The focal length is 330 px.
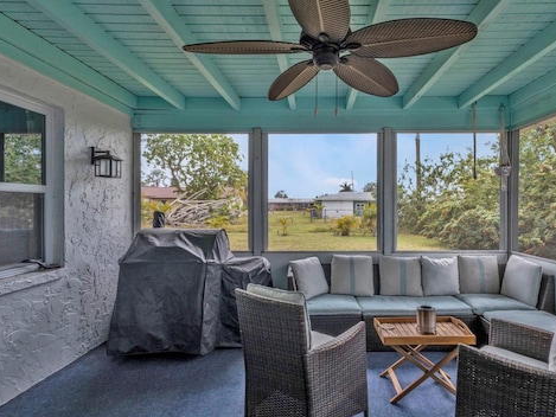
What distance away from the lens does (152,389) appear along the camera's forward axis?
9.00 ft

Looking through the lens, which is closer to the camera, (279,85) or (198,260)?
(279,85)

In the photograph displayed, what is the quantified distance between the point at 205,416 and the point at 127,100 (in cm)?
353

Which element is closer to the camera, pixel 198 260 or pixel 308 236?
pixel 198 260

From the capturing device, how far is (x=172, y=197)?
4.47m

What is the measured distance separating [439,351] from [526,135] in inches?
111

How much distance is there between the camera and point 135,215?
4.46 m

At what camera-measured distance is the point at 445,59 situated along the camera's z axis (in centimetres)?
283

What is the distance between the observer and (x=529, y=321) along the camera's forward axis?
2.61 metres

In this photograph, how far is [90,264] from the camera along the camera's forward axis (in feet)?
11.8

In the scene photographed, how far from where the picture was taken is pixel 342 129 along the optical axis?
13.8ft

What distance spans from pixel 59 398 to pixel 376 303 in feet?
9.06

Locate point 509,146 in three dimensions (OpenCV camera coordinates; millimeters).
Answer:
(2876, -774, 3876)

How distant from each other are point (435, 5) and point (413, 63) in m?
0.86

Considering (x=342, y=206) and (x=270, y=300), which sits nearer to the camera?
(x=270, y=300)

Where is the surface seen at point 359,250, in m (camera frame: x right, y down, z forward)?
(1.06, 0.54, 4.14)

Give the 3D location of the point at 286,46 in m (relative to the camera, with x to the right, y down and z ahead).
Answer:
(0.06, -0.87, 1.85)

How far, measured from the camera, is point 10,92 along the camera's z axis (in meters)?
2.85

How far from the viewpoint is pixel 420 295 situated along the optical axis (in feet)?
11.6

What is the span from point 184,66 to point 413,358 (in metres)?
3.35

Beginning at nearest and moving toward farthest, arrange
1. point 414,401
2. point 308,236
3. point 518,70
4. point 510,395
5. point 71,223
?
point 510,395
point 414,401
point 518,70
point 71,223
point 308,236

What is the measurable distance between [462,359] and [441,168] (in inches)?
115

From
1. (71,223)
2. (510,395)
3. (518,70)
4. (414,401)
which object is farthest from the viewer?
(71,223)
